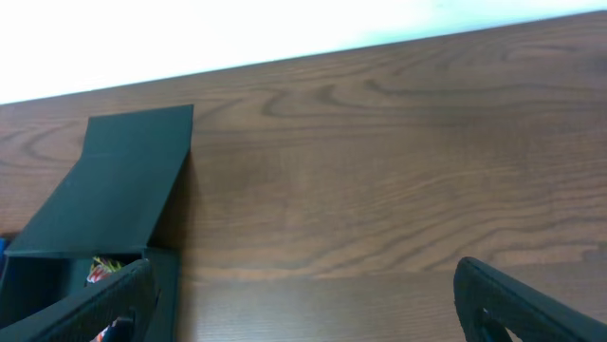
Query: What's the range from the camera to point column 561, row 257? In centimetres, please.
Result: 36.4
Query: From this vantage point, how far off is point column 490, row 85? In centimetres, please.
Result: 44.7
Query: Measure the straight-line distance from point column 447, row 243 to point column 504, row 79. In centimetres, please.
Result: 25.9
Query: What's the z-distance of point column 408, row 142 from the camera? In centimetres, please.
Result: 44.0
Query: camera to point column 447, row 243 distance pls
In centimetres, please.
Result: 38.9
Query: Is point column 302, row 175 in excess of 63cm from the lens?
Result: Nope.
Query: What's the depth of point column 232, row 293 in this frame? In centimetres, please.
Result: 41.2
